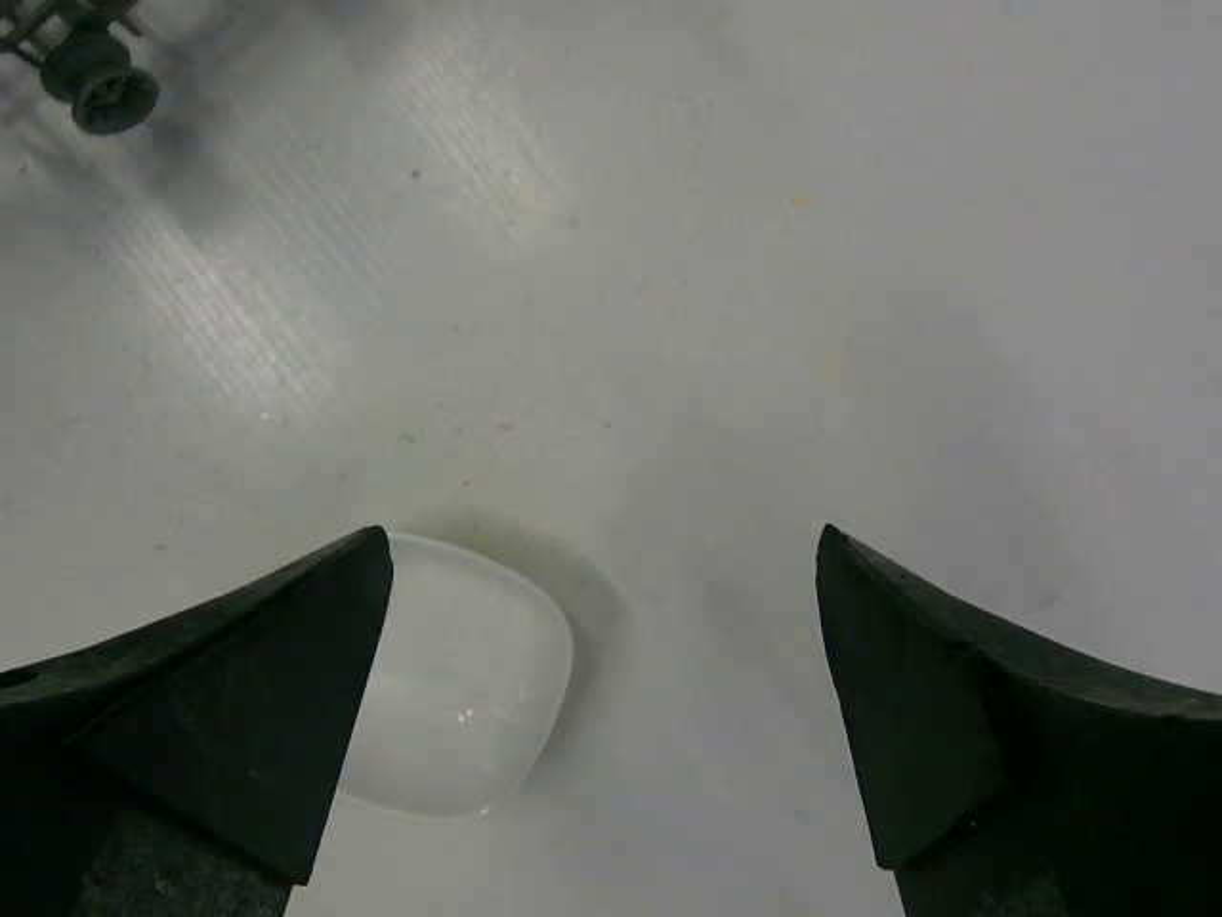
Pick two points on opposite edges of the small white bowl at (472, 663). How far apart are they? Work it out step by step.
True span ~ 9.8 cm
Opposite edges: (437, 817), (488, 561)
Span in the image = sqrt((488 - 437)**2 + (817 - 561)**2) = 261 px
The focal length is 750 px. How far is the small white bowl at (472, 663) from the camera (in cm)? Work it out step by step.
Depth = focal length * true span / span in the image = 750 * 9.8 / 261 = 28.2 cm
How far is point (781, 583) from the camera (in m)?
0.328
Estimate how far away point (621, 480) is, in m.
0.315
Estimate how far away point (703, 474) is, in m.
0.318
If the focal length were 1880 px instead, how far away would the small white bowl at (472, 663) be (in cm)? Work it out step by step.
Depth = focal length * true span / span in the image = 1880 * 9.8 / 261 = 70.6 cm
